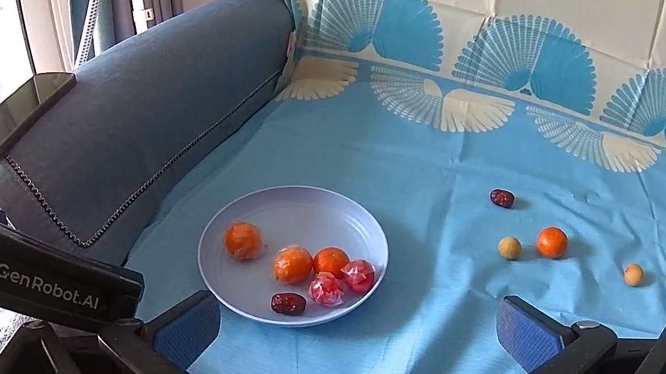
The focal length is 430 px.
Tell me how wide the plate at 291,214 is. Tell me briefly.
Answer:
I'd estimate 7.7 inches.
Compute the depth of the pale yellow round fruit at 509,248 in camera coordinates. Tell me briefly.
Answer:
Estimated at 18.1 inches.
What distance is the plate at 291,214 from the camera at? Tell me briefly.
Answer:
Depth: 19.3 inches.
